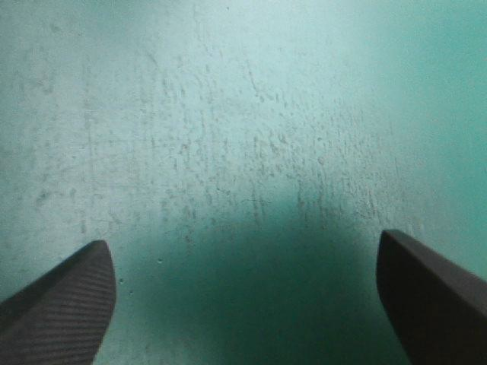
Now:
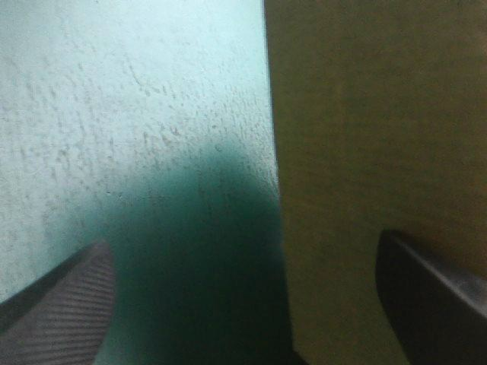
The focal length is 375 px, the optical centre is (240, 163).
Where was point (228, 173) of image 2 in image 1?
[328, 188]
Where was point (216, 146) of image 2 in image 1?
[319, 158]
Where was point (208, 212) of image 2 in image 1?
[304, 223]
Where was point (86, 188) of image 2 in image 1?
[200, 182]
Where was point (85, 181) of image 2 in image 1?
[200, 175]
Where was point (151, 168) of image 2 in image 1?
[257, 172]
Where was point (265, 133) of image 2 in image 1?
[368, 152]
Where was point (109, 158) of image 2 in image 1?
[222, 157]
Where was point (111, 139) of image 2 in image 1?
[226, 139]
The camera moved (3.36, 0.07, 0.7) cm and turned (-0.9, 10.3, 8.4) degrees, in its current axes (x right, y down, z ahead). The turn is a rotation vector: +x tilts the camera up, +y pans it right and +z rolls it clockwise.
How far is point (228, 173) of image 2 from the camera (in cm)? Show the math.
Match in image 1: (328, 188)
Lens distortion: small
Without the rotation = (328, 188) rotated by (0.9, -10.3, -8.4) degrees = (261, 174)
Disparity in x = 261 − 228 = 33 px
Pixels from centre = 261 − 240 = 21 px
Depth = (focal length × move right − pixels from centre × move ahead) ÷ disparity = (375 × 3.36 − 21 × 0.7) ÷ 33 = (1260 − 14.7) ÷ 33 = 1245.3 ÷ 33 = 37.7 cm
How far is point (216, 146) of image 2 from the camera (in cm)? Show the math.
Match in image 1: (319, 158)
Lens distortion: small
Without the rotation = (319, 158) rotated by (0.9, -10.3, -8.4) degrees = (249, 146)
Disparity in x = 249 − 216 = 33 px
Pixels from centre = 249 − 240 = 9 px
Depth = (focal length × move right − pixels from centre × move ahead) ÷ disparity = (375 × 3.36 − 9 × 0.7) ÷ 33 = (1260 − 6.3) ÷ 33 = 1253.7 ÷ 33 = 38.0 cm
